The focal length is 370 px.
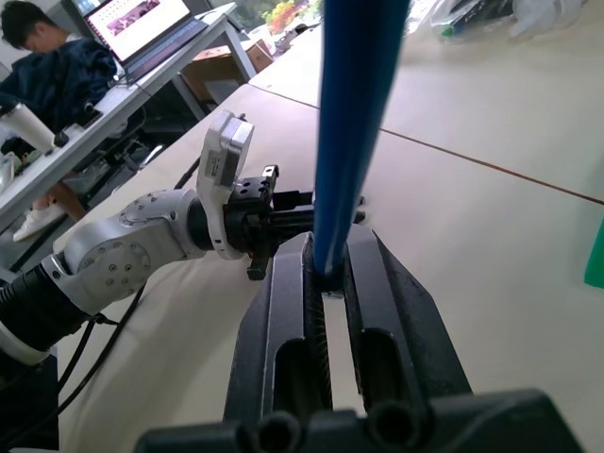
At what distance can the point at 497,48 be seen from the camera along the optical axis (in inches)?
15.94

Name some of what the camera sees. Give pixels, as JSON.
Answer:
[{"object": "person", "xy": [47, 58]}, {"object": "laptop", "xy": [146, 23]}]

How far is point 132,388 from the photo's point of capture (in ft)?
0.955

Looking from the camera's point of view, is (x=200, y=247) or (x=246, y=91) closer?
(x=200, y=247)

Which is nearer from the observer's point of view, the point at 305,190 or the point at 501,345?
the point at 501,345

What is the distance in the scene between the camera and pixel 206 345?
0.946 ft

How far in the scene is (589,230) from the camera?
22.6 centimetres

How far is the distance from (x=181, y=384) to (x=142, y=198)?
5.96 inches

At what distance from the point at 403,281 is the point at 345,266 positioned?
1.2 cm

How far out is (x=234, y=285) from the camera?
12.55 inches

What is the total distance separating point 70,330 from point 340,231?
0.320m

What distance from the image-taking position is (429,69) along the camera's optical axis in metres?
0.434

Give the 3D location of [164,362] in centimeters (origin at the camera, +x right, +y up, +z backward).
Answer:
(-10.5, -10.8, -29.3)

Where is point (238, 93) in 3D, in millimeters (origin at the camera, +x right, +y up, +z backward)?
(-103, 232, -652)

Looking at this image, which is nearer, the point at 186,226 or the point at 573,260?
the point at 573,260

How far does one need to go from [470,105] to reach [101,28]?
5.217ft

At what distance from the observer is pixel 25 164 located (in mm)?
1117

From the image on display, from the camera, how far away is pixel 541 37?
0.385m
